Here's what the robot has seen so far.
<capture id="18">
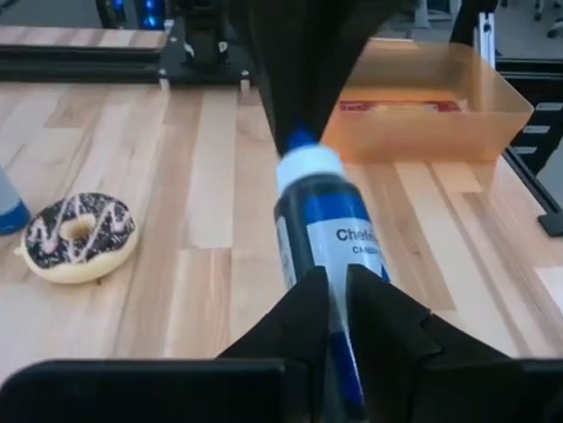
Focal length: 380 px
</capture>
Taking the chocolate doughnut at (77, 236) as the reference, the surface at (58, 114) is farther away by 0.170 m.
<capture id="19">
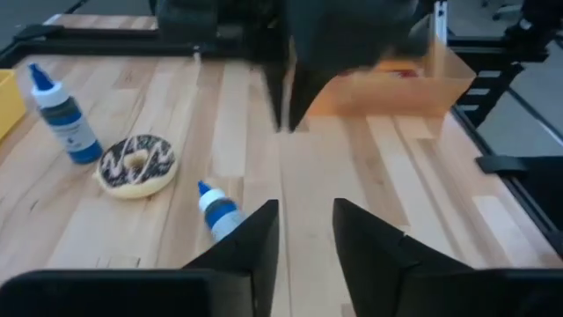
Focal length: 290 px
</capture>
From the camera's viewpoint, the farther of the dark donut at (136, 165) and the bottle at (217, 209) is the dark donut.
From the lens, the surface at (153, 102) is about 0.433 m away.
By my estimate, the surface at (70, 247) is 0.269 m from the camera.
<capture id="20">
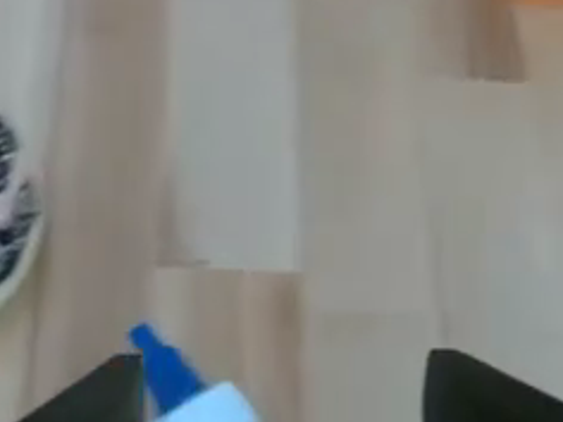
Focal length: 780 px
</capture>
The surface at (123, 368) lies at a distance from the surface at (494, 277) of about 0.180 m.
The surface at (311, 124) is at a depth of 0.265 m.
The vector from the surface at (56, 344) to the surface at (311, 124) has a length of 0.112 m.
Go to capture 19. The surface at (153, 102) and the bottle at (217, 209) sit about 0.254 m from each other.
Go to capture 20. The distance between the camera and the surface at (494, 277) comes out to 0.253 m.
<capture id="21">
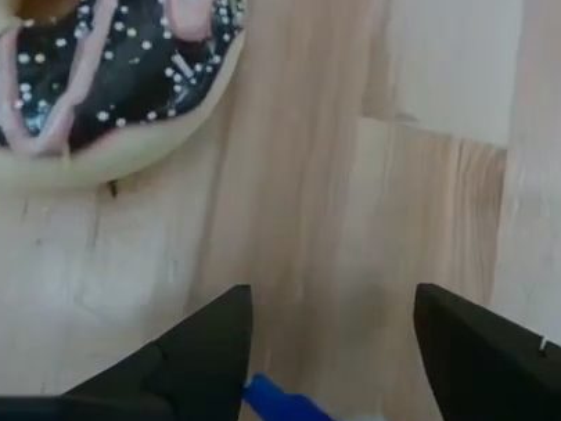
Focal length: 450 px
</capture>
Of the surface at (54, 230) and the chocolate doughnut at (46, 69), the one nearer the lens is the chocolate doughnut at (46, 69).
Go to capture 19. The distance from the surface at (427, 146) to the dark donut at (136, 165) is 0.368 m.
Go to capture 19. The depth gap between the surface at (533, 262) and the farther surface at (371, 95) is 0.121 m.
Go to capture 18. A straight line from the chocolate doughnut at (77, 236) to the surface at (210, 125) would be 0.217 m long.
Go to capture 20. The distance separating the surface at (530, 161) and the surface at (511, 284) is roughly 0.049 m.
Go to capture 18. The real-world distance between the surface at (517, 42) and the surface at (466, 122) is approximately 3.409 m.
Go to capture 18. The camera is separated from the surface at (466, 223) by 0.360 m.
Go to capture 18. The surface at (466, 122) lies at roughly 0.388 m from the camera.
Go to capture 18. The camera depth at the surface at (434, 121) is 0.384 m.
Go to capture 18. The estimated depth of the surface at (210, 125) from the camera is 0.467 m.
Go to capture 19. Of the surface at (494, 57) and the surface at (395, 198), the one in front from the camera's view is the surface at (395, 198).
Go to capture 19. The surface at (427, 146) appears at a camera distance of 0.391 m.
